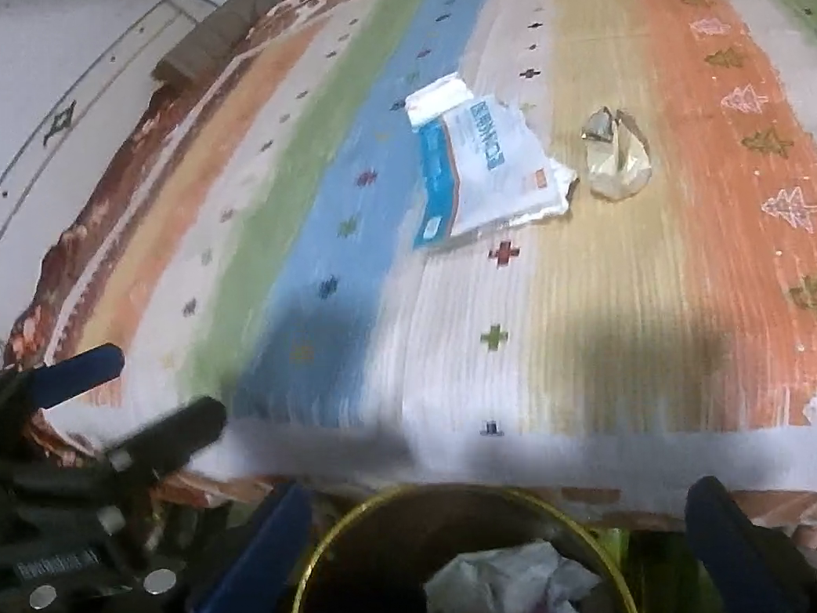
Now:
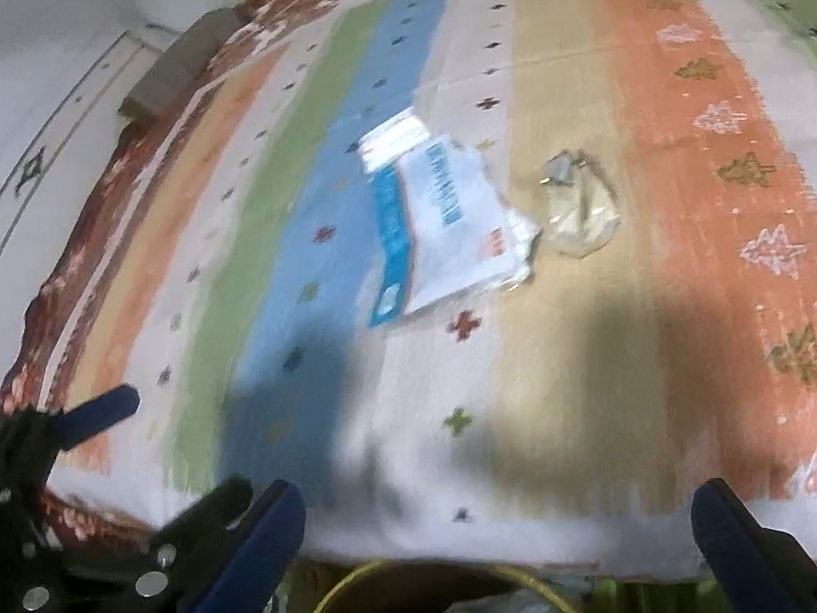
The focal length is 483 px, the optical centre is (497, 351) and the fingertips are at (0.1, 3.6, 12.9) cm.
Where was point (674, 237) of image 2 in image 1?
[700, 189]
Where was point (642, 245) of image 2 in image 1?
[672, 193]
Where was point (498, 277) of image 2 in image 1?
[541, 206]
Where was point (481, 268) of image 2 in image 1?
[525, 199]
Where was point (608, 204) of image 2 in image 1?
[642, 155]
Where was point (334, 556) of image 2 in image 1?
[351, 484]
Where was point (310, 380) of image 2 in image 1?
[344, 305]
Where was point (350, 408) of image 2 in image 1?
[384, 328]
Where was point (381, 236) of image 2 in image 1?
[424, 177]
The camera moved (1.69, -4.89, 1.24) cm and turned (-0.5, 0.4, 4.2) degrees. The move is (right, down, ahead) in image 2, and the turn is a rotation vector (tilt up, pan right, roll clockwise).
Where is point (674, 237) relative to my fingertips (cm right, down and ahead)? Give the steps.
Match in image 1: (700, 189)
Lens distortion: too large to triangulate
Depth by eye ~ 27.5 cm
Right of the camera ~ 10.8 cm
Down from the camera ~ -7.0 cm
Offset = (right, down, depth) - fingertips = (10.8, -7.0, 27.5) - (0.1, 3.6, 12.9) = (10.7, -10.6, 14.6) cm
Between the fingers? no
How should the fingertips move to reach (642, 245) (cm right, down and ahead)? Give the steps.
Match in image 1: (672, 193)
Lens distortion: too large to triangulate
Depth by eye ~ 27.8 cm
Right of the camera ~ 8.8 cm
Down from the camera ~ -6.4 cm
Offset = (right, down, depth) - fingertips = (8.8, -6.4, 27.8) - (0.1, 3.6, 12.9) = (8.7, -10.0, 14.9) cm
Between the fingers? no
